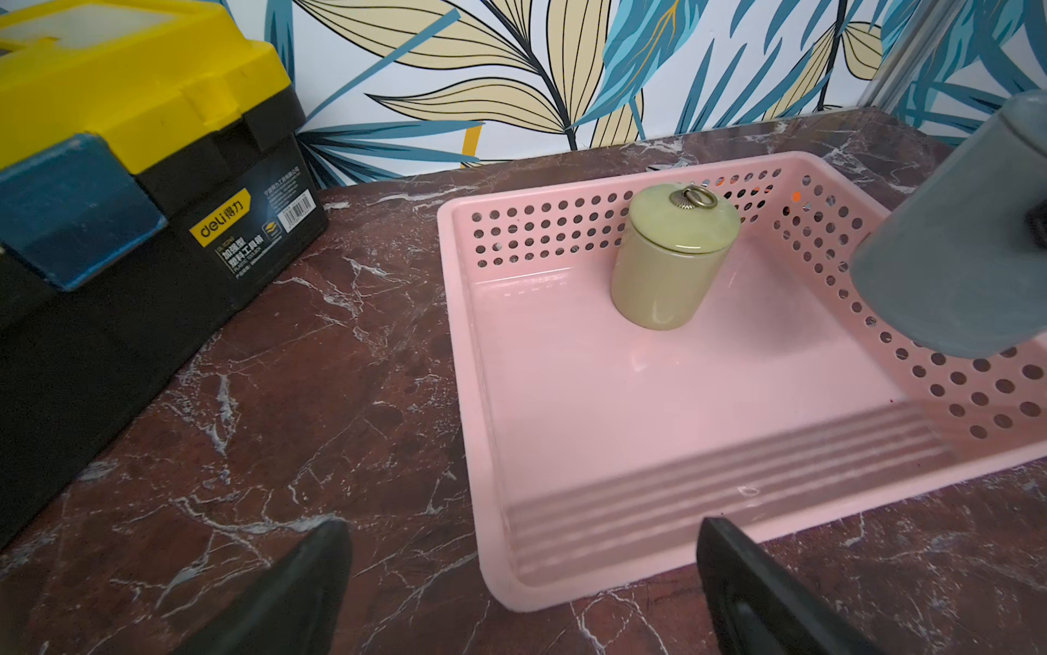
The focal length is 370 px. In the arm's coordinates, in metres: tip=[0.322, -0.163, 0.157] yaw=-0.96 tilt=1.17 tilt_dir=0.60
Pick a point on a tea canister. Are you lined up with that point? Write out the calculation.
Tea canister: pixel (681, 228)
Spot straight below the gripper: (517, 576)
Error right in the image ≈ 0.112 m
Error up in the image ≈ 0.190 m
Image right, in the arm's axes = (cos(yaw), sin(yaw)) = (cos(-0.96), sin(-0.96)) = (0.574, -0.819)
Image up, in the arm's axes = (-sin(yaw), cos(yaw)) = (0.819, 0.574)
Move = error right * image right + error up * image up = 0.112 * (0.574, -0.819) + 0.190 * (0.819, 0.574) = (0.220, 0.017) m
Target = tip + move = (0.322, -0.163) + (0.220, 0.017) = (0.542, -0.146) m
Length of the move = sqrt(0.220^2 + 0.017^2) = 0.221 m
Lined up (within 0.02 m)? 0.221 >= 0.02, so no
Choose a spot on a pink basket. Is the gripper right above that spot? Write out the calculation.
Pink basket: pixel (780, 415)
Spot straight below the gripper: (517, 576)
Error right in the image ≈ 0.195 m
Error up in the image ≈ 0.106 m
Image right, in the arm's axes = (cos(yaw), sin(yaw)) = (cos(-0.96), sin(-0.96)) = (0.574, -0.819)
Image up, in the arm's axes = (-sin(yaw), cos(yaw)) = (0.819, 0.574)
Move = error right * image right + error up * image up = 0.195 * (0.574, -0.819) + 0.106 * (0.819, 0.574) = (0.199, -0.099) m
Target = tip + move = (0.322, -0.163) + (0.199, -0.099) = (0.521, -0.262) m
Length of the move = sqrt(0.199^2 + (-0.099)^2) = 0.222 m
Lined up (within 0.02 m)? 0.222 >= 0.02, so no
